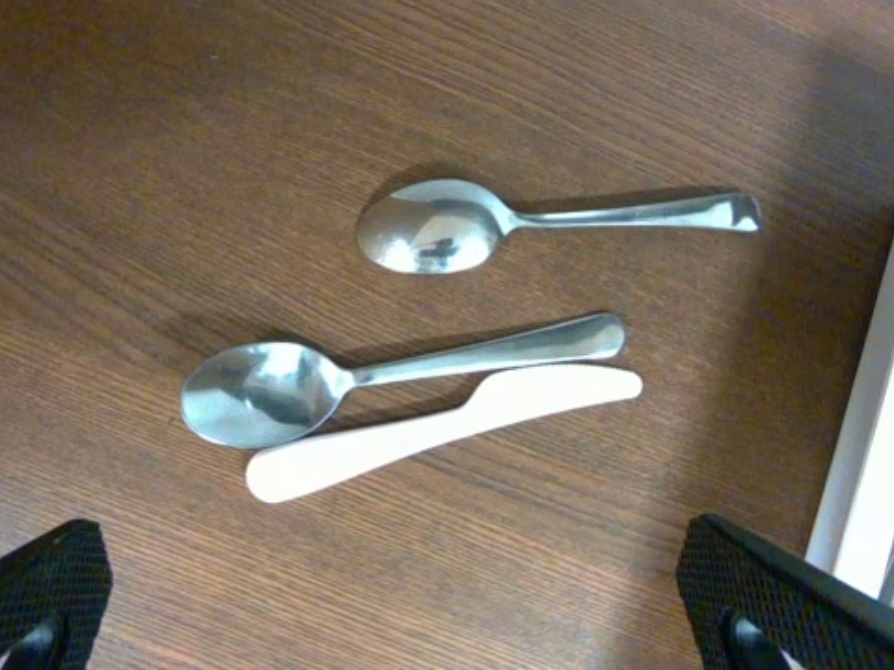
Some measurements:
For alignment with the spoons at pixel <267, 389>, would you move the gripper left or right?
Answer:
left
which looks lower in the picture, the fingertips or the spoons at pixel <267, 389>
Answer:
the fingertips
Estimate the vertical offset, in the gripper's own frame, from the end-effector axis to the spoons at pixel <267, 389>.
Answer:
down by 52 mm
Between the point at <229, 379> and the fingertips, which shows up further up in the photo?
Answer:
the point at <229, 379>
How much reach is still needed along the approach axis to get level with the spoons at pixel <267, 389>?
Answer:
136 mm
